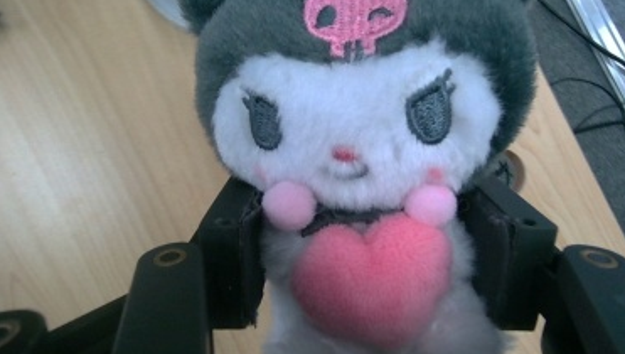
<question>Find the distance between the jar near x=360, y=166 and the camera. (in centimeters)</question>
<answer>There isn't a jar in this view.</answer>
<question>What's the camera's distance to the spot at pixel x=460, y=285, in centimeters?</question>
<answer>Approx. 8.1 centimeters</answer>
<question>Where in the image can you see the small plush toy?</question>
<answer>x=352, y=135</answer>
